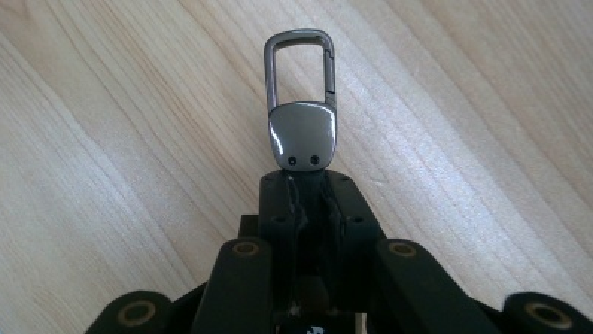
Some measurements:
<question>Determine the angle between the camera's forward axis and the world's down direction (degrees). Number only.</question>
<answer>0</answer>
